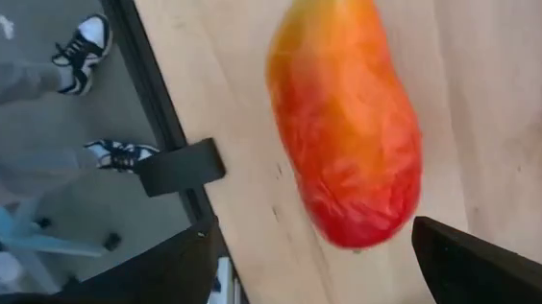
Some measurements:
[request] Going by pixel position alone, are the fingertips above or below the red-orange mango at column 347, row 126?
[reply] below
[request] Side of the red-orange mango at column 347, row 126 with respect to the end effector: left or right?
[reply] right
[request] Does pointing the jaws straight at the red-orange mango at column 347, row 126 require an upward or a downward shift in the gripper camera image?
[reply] up
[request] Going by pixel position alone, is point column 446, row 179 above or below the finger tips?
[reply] above
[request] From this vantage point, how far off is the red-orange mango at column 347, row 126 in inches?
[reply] 4.9 inches
